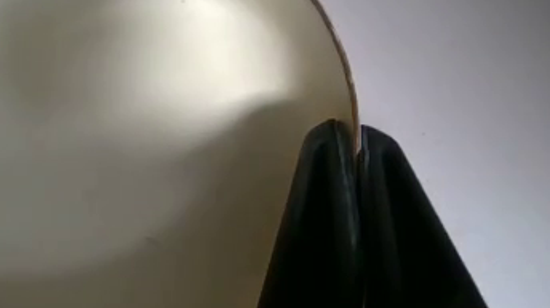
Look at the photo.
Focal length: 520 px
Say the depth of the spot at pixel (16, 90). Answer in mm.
Approx. 173 mm.

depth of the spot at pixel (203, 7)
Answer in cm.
Approx. 17.2 cm.

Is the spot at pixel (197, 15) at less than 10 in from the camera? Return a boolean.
True

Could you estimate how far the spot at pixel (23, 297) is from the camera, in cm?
Approx. 16.3 cm.

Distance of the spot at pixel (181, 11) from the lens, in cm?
Approx. 17.5 cm.

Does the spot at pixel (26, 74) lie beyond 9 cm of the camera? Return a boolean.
True

